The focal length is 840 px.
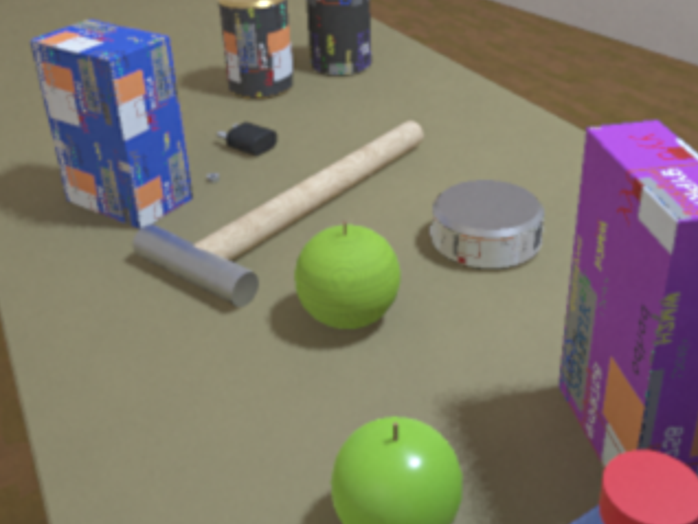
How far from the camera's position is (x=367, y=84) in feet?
3.10

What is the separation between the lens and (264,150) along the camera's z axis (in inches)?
31.60

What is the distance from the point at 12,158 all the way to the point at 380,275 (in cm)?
46.0

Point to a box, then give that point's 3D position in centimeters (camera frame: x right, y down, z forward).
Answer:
[115,119], at (-18.1, -11.1, 64.3)

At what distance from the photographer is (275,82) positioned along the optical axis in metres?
0.91

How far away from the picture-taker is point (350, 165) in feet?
2.38

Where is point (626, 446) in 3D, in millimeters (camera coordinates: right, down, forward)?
(140, 92, 431)

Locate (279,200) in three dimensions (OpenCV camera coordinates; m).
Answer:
(-0.056, -0.051, 0.676)

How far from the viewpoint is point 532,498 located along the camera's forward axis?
45.2 centimetres

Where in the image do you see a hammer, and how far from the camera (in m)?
(266, 222), 0.659 m

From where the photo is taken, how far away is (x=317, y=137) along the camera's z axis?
833 millimetres

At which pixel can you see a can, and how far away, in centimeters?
(255, 40), 87.7 centimeters

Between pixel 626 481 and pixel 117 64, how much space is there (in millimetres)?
488

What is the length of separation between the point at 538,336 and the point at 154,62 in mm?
358

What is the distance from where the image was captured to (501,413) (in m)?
0.51

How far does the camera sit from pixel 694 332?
0.38 m
